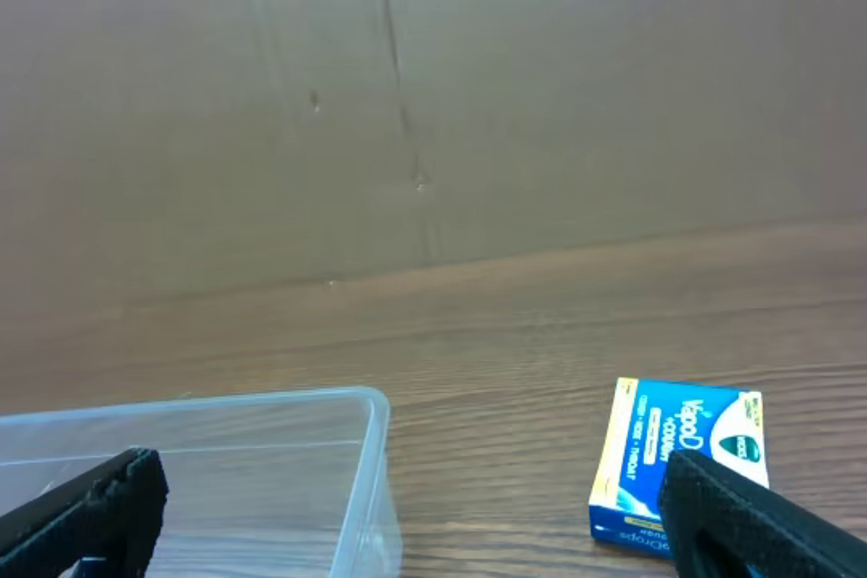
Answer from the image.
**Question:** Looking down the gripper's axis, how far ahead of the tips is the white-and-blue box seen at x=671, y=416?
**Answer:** For the fingertips to be even with the white-and-blue box seen at x=671, y=416, the arm must advance 0.172 meters.

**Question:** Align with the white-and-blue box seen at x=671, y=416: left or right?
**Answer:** The white-and-blue box seen at x=671, y=416 lies to the gripper's right.

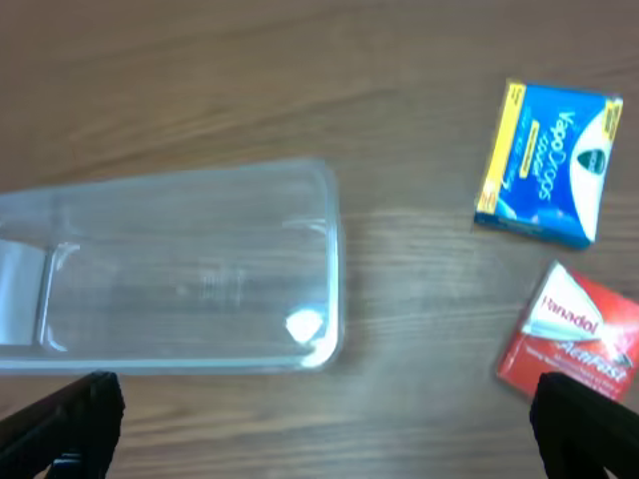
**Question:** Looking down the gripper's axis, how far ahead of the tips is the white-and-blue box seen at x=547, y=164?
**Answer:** For the fingertips to be even with the white-and-blue box seen at x=547, y=164, the arm must advance 0.234 meters.

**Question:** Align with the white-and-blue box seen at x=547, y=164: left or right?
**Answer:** The white-and-blue box seen at x=547, y=164 lies to the gripper's right.

